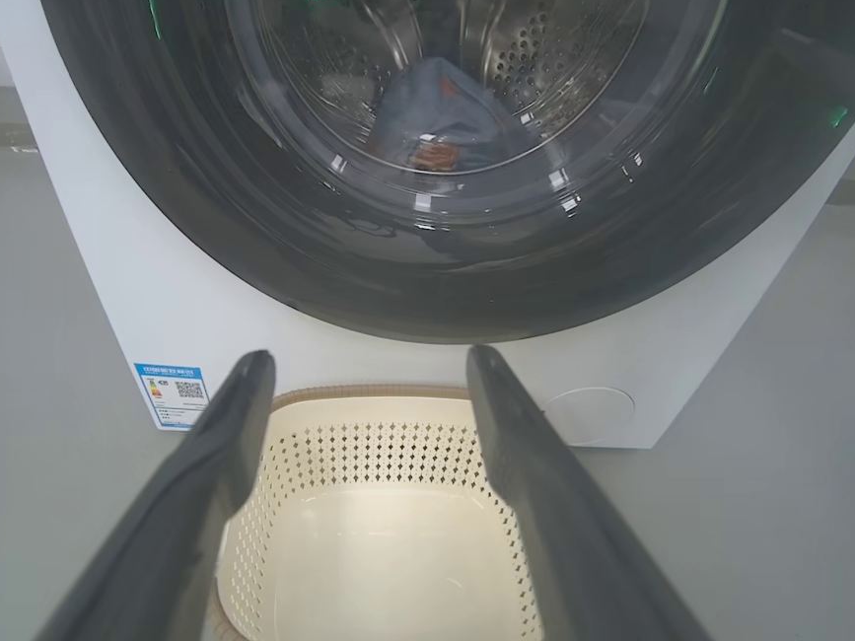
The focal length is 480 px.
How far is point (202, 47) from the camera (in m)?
0.29
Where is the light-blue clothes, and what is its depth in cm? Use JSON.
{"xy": [433, 118], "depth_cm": 44.1}
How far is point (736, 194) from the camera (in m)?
0.29
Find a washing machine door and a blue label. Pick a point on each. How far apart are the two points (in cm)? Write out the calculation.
Washing machine door: pixel (228, 178), depth ≈ 31.9 cm
Blue label: pixel (172, 392), depth ≈ 50.5 cm
Difference across the image ≈ 22.2 cm
Depth difference = 50.5 − 31.9 = 18.6 cm
Distance = √(difference across the image² + depth difference²) = √(22.2² + 18.6²) = 29.0 cm
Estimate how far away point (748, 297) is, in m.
0.40
